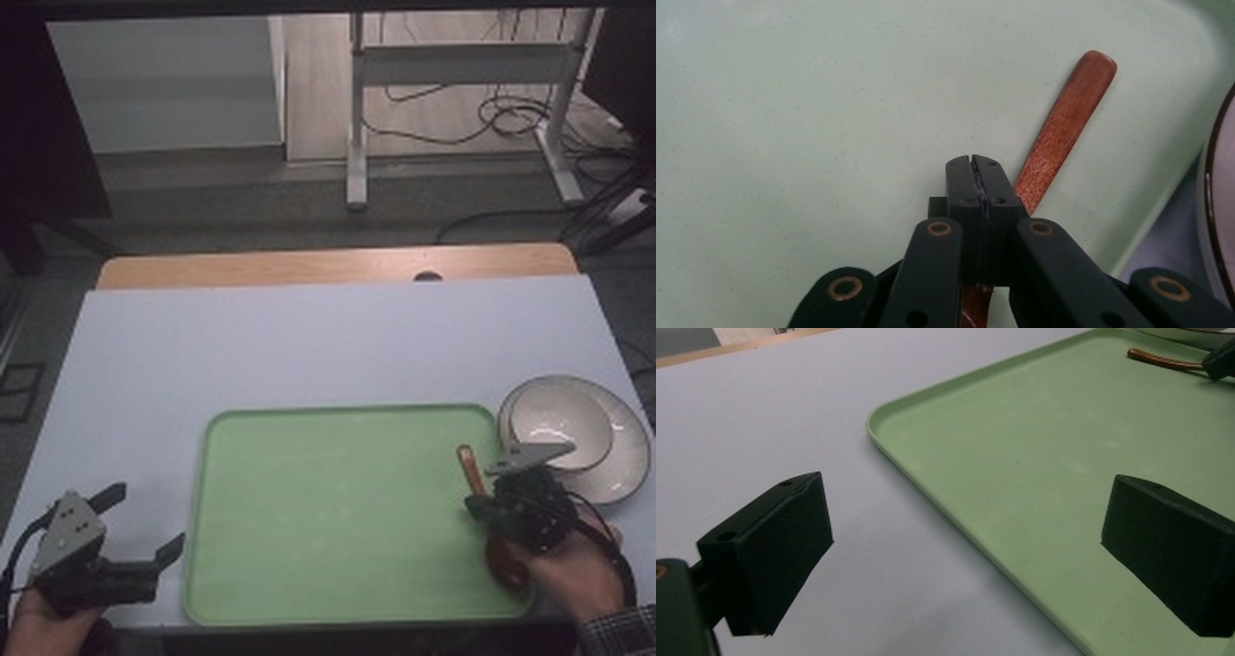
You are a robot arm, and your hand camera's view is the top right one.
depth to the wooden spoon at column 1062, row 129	12 centimeters
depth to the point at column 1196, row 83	13 centimeters
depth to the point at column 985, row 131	13 centimeters
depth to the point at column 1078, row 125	12 centimeters
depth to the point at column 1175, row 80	13 centimeters
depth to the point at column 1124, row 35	14 centimeters
